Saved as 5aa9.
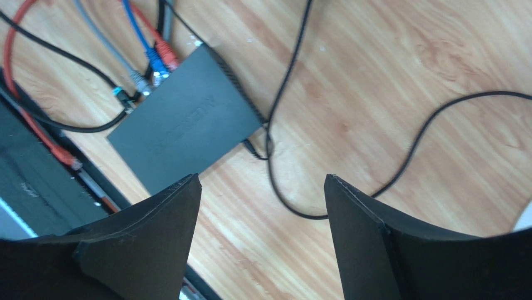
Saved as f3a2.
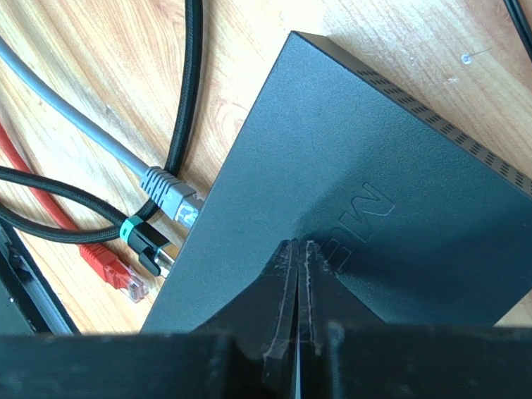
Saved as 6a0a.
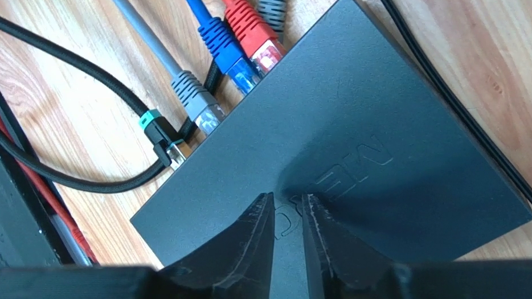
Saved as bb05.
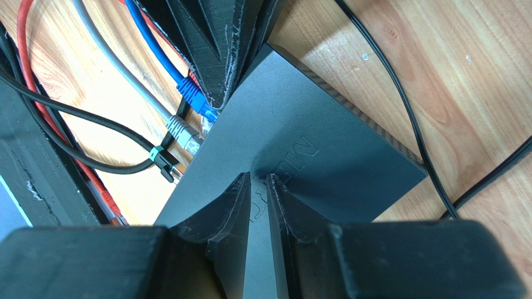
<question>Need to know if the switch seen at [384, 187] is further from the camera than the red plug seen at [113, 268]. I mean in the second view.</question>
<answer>Nope.</answer>
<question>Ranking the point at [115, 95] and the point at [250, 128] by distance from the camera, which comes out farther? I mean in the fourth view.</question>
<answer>The point at [115, 95].</answer>
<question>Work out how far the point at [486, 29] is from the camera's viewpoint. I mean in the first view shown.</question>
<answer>23.1 centimetres from the camera.</answer>
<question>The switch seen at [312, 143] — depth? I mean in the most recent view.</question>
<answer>The camera is 13.7 centimetres from the switch seen at [312, 143].</answer>
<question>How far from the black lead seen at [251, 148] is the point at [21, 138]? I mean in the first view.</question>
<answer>It comes to 32.3 centimetres.</answer>
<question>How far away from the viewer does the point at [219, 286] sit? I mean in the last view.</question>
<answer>6.3 centimetres, roughly.</answer>
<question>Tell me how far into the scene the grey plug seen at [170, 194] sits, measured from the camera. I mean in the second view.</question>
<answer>Around 18.6 centimetres.</answer>
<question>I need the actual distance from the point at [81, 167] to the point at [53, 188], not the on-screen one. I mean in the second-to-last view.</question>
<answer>My estimate is 4.9 centimetres.</answer>
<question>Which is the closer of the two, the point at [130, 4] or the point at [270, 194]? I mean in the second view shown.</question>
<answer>Going with the point at [270, 194].</answer>
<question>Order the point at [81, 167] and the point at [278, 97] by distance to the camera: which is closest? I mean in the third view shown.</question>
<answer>The point at [278, 97] sits closer.</answer>
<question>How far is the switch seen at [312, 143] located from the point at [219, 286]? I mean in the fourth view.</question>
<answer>8.9 centimetres or so.</answer>
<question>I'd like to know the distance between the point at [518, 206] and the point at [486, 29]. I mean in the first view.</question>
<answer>roughly 16.9 centimetres</answer>
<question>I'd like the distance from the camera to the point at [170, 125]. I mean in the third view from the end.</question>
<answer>About 20.1 centimetres.</answer>
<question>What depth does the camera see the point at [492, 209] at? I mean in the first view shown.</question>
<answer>Maybe 26.0 centimetres.</answer>
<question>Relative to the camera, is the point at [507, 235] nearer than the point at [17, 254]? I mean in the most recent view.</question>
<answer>Nope.</answer>
